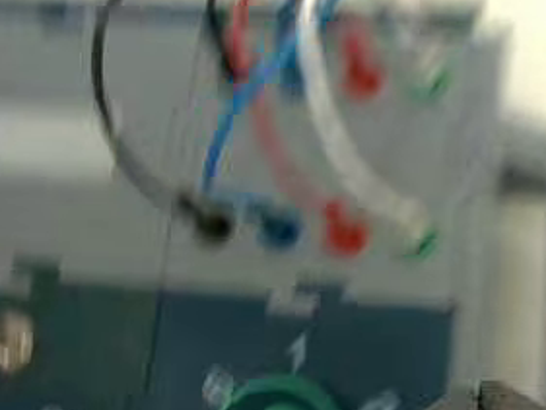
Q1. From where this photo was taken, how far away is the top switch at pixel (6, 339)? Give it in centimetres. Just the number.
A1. 29.5

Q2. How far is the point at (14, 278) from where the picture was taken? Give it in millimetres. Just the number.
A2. 302

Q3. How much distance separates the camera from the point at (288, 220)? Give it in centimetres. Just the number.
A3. 28.4

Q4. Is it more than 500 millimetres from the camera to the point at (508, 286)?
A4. No.

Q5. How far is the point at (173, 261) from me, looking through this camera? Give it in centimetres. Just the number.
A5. 29.1

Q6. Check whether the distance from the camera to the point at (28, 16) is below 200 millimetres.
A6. No.

